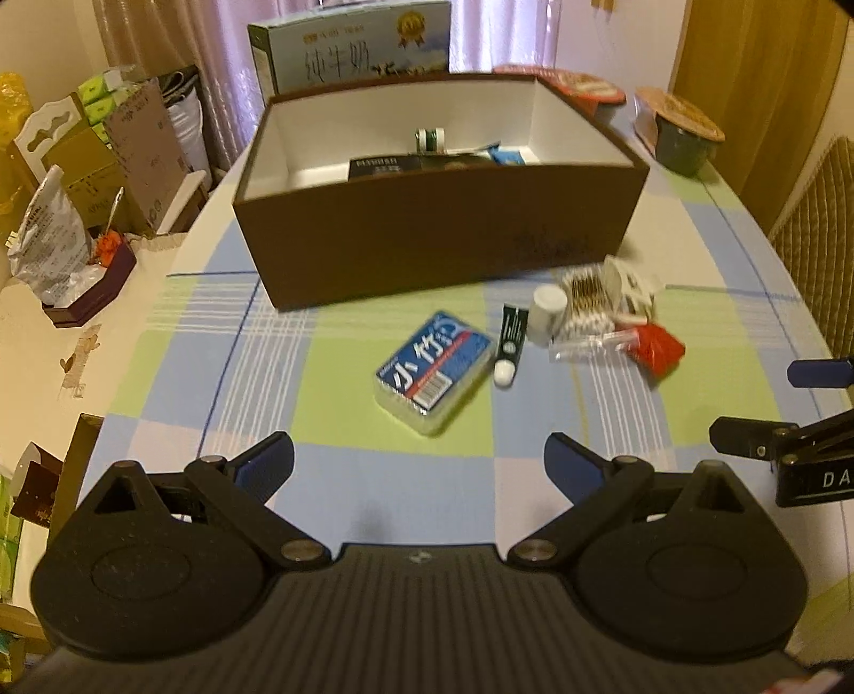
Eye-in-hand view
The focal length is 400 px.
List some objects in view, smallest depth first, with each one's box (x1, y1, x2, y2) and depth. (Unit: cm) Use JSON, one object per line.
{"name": "blue and white box", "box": [375, 311, 495, 435], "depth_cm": 26.4}
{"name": "red plastic packet", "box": [627, 324, 686, 378], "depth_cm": 27.4}
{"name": "brown cardboard box", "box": [234, 74, 649, 310], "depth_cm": 28.3}
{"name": "black tube", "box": [494, 305, 528, 388], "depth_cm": 32.3}
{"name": "blue and white box", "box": [248, 0, 451, 101], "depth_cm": 38.8}
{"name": "red plastic packet", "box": [94, 229, 122, 267], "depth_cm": 75.7}
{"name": "brown cardboard box", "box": [44, 83, 188, 236], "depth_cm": 87.7}

